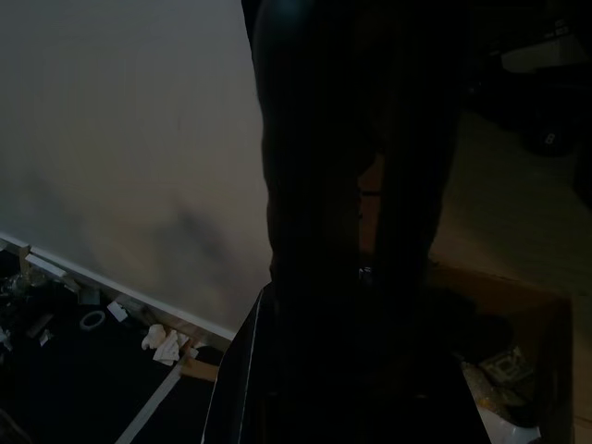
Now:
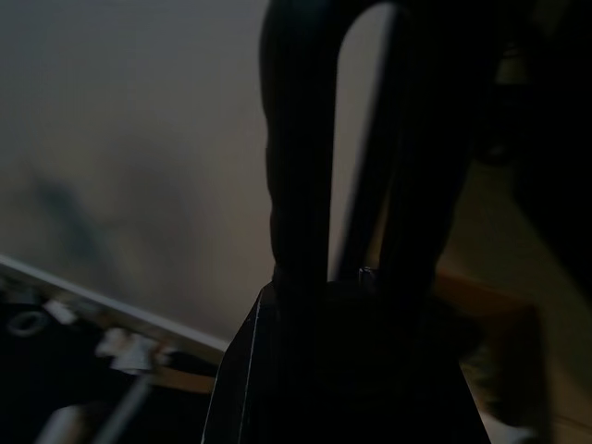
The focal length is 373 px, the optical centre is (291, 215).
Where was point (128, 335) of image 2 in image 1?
[168, 331]
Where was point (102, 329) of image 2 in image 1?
[148, 326]
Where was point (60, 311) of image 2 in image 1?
[118, 310]
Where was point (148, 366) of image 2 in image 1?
[180, 358]
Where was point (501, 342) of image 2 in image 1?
[539, 343]
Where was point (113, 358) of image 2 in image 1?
[155, 351]
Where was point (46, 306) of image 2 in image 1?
[109, 307]
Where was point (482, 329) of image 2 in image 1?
[514, 329]
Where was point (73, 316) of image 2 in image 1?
[126, 314]
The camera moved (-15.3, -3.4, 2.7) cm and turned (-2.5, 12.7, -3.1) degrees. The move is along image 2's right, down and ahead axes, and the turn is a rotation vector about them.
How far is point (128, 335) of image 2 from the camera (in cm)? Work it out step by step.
Match in image 1: (168, 331)
Lens distortion: small
With the camera's turn undone = (168, 331) rotated by (2.5, -12.7, 3.1) degrees = (63, 315)
Parallax in x = 63 - 128 = -65 px
Pixels from centre = 63 - 291 = -228 px
Depth = (focal length · move right - pixels from centre · move ahead) / parallax = (373 · (-15.3) - (-228) · 2.7) / (-65) = (-5706.9 - (-615.6)) / (-65) = -5091.3 / (-65) = 78.3 cm
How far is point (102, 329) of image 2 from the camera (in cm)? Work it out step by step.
Match in image 1: (148, 326)
Lens distortion: small
With the camera's turn undone = (148, 326) rotated by (2.5, -12.7, 3.1) degrees = (39, 310)
Parallax in x = 39 - 102 = -63 px
Pixels from centre = 39 - 291 = -252 px
Depth = (focal length · move right - pixels from centre · move ahead) / parallax = (373 · (-15.3) - (-252) · 2.7) / (-63) = (-5706.9 - (-680.4)) / (-63) = -5026.5 / (-63) = 79.8 cm
